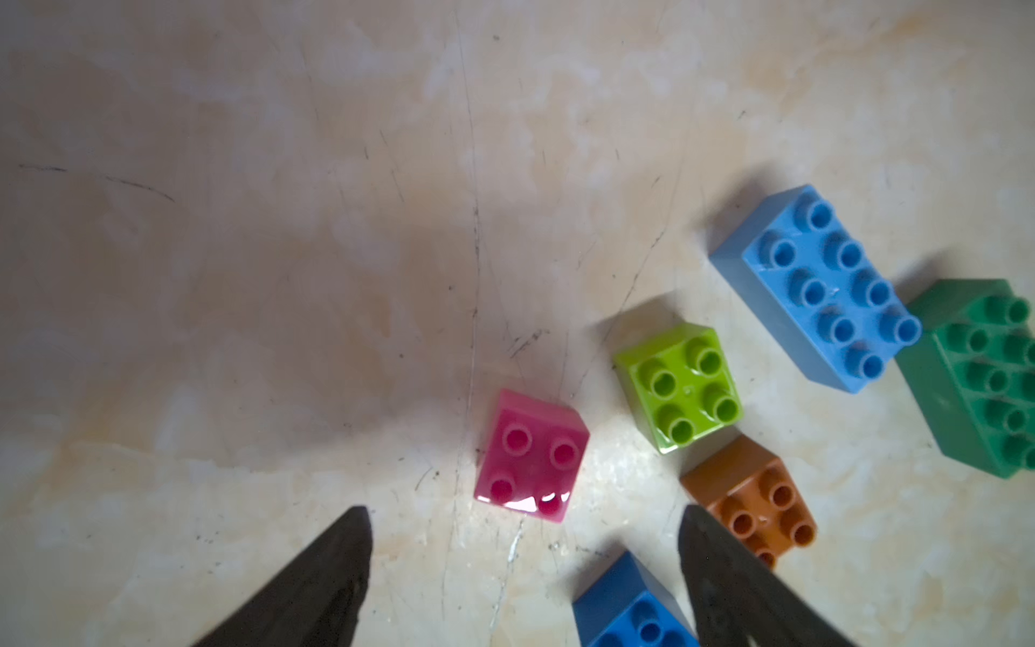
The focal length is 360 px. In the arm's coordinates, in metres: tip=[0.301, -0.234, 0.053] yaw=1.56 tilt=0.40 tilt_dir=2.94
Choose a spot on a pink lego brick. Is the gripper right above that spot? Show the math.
Pink lego brick: at (540, 434)
Spot straight below the gripper: (518, 481)
Error right in the picture ≈ 0.008 m
Error up in the picture ≈ 0.014 m
Picture right, in the arm's axes = (cos(yaw), sin(yaw)) = (cos(1.56), sin(1.56)) = (0.011, 1.000)
Picture up, in the arm's axes = (-sin(yaw), cos(yaw)) = (-1.000, 0.011)
Move = error right × picture right + error up × picture up = 0.008 × (0.011, 1.000) + 0.014 × (-1.000, 0.011) = (-0.014, 0.008) m
New position = tip + move = (0.301, -0.234) + (-0.014, 0.008) = (0.287, -0.226) m
Distance to move = √((-0.014)² + 0.008²) = 0.016 m
Lined up (within 0.02 m)? 0.016 < 0.02, so yes
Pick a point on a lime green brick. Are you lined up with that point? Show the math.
Lime green brick: at (674, 371)
Spot straight below the gripper: (518, 481)
Error right in the picture ≈ 0.053 m
Error up in the picture ≈ 0.033 m
Picture right, in the arm's axes = (cos(yaw), sin(yaw)) = (cos(1.56), sin(1.56)) = (0.011, 1.000)
Picture up, in the arm's axes = (-sin(yaw), cos(yaw)) = (-1.000, 0.011)
Move = error right × picture right + error up × picture up = 0.053 × (0.011, 1.000) + 0.033 × (-1.000, 0.011) = (-0.032, 0.053) m
New position = tip + move = (0.301, -0.234) + (-0.032, 0.053) = (0.269, -0.181) m
Distance to move = √((-0.032)² + 0.053²) = 0.062 m
Lined up (within 0.02 m)? 0.062 ≥ 0.02, so no
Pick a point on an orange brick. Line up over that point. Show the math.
Orange brick: at (742, 483)
Spot straight below the gripper: (518, 481)
Error right in the picture ≈ 0.078 m
Error up in the picture ≈ -0.006 m
Picture right, in the arm's axes = (cos(yaw), sin(yaw)) = (cos(1.56), sin(1.56)) = (0.011, 1.000)
Picture up, in the arm's axes = (-sin(yaw), cos(yaw)) = (-1.000, 0.011)
Move = error right × picture right + error up × picture up = 0.078 × (0.011, 1.000) + (-0.006) × (-1.000, 0.011) = (0.007, 0.078) m
New position = tip + move = (0.301, -0.234) + (0.007, 0.078) = (0.308, -0.156) m
Distance to move = √(0.007² + 0.078²) = 0.078 m
Lined up before moving (within 0.02 m)? 0.078 ≥ 0.02, so no
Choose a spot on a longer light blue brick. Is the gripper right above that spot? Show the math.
Longer light blue brick: at (799, 270)
Spot straight below the gripper: (518, 481)
Error right in the picture ≈ 0.094 m
Error up in the picture ≈ 0.063 m
Picture right, in the arm's axes = (cos(yaw), sin(yaw)) = (cos(1.56), sin(1.56)) = (0.011, 1.000)
Picture up, in the arm's axes = (-sin(yaw), cos(yaw)) = (-1.000, 0.011)
Move = error right × picture right + error up × picture up = 0.094 × (0.011, 1.000) + 0.063 × (-1.000, 0.011) = (-0.062, 0.095) m
New position = tip + move = (0.301, -0.234) + (-0.062, 0.095) = (0.239, -0.139) m
Distance to move = √((-0.062)² + 0.095²) = 0.113 m
Lined up (within 0.02 m)? 0.113 ≥ 0.02, so no
